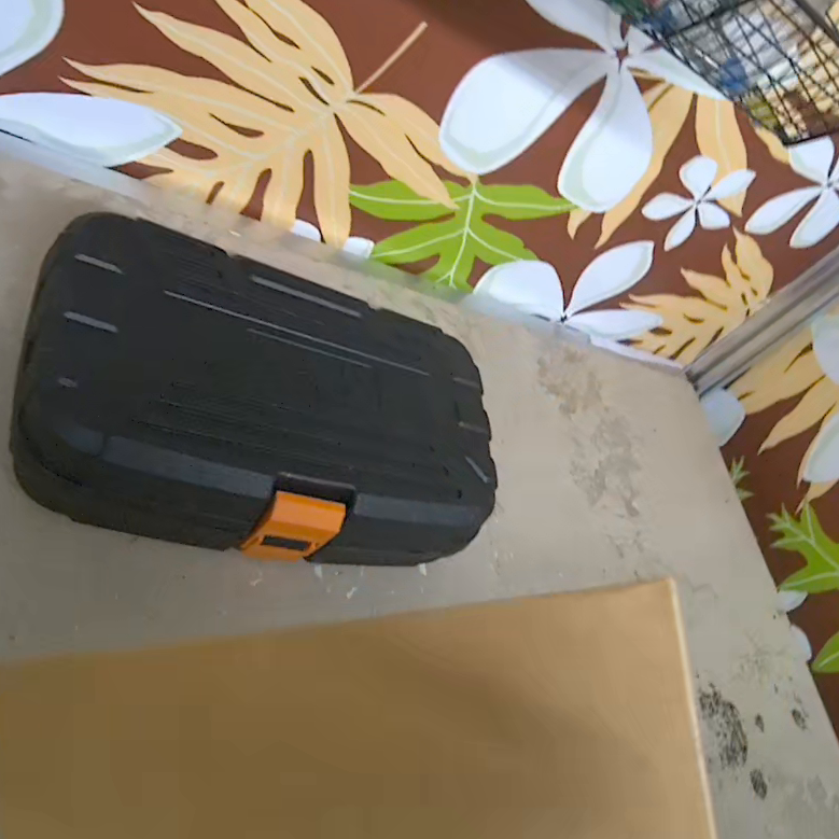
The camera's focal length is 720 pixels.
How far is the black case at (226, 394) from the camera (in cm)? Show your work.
Real size ≈ 23.5 cm
Edge pixels: (21, 353), (491, 447)
Apparent size = √((491 - 21)² + (447 - 353)²) = 479 px
Depth = focal length × real size / apparent size = 720 × 23.5 / 479 = 35.3 cm
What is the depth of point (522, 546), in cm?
49.8
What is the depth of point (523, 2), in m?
0.449
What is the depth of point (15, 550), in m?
0.310
